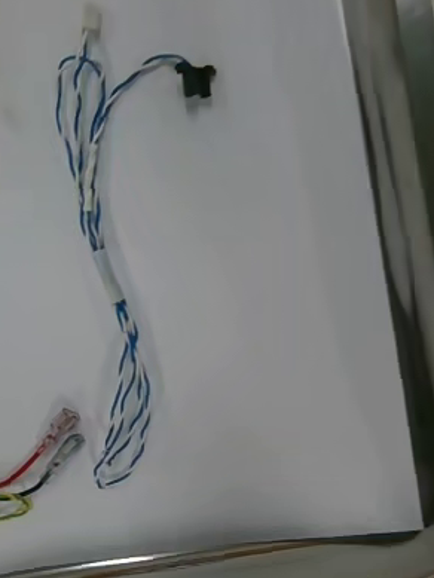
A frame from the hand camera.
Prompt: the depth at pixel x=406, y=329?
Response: 8.0 inches

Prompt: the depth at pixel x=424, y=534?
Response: 8.1 inches

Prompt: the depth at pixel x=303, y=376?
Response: 8.4 inches

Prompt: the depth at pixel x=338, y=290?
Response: 8.2 inches

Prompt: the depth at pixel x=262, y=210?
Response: 8.2 inches

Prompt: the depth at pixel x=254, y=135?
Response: 8.0 inches

